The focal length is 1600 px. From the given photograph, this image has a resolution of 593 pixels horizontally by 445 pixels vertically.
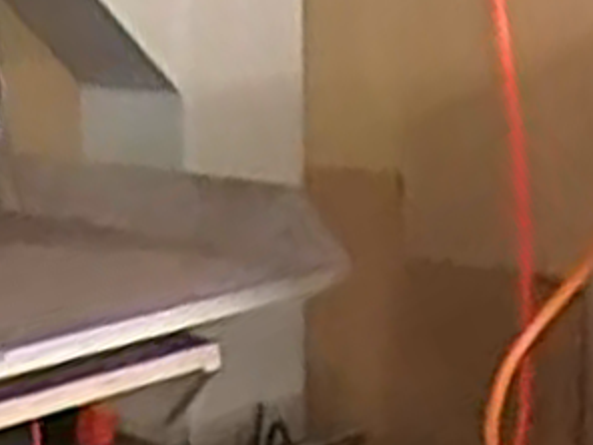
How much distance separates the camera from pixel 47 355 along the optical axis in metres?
1.259

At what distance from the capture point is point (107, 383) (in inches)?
51.53

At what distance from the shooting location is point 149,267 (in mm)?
1679

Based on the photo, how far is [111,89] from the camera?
271.1cm

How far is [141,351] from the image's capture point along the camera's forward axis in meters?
1.323

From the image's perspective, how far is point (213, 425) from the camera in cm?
246.1
